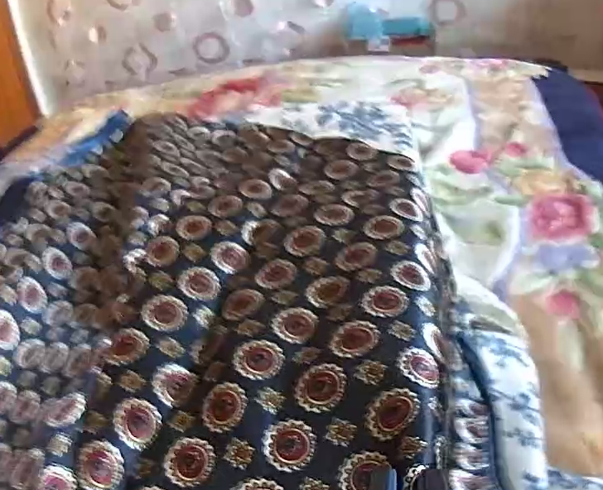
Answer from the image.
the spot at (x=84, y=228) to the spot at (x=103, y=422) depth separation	3.8 in
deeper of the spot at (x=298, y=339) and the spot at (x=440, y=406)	The spot at (x=298, y=339)
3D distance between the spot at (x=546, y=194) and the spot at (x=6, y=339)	27.1 in
